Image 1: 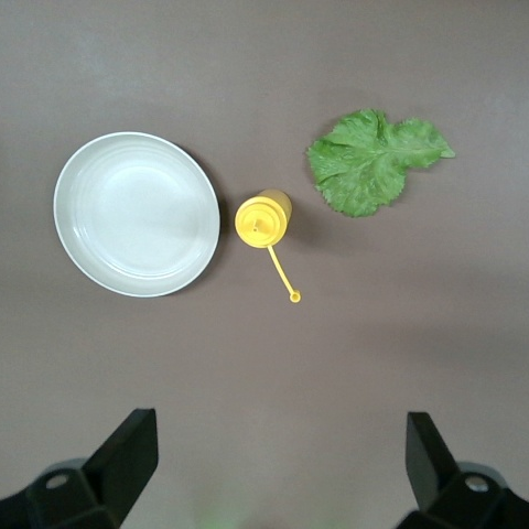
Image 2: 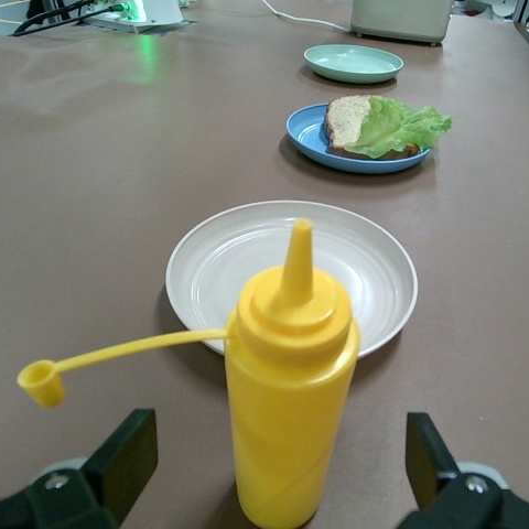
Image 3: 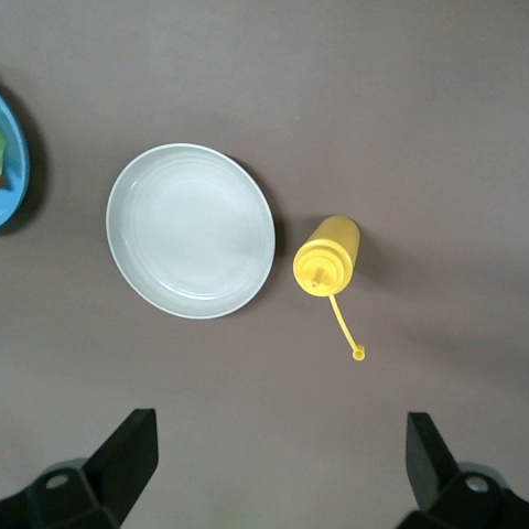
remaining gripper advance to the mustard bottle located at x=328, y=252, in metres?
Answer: 0.173m.
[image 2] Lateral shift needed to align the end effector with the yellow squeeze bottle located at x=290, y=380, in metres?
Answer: Right by 0.003m.
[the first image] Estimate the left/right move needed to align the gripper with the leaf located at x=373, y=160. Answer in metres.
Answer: Right by 0.085m.
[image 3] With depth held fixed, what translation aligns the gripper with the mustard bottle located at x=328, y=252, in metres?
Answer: Right by 0.024m, up by 0.050m.
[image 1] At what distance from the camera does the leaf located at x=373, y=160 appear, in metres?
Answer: 0.507m.
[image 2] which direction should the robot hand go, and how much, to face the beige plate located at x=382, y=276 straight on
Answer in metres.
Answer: Right by 0.071m, up by 0.028m.
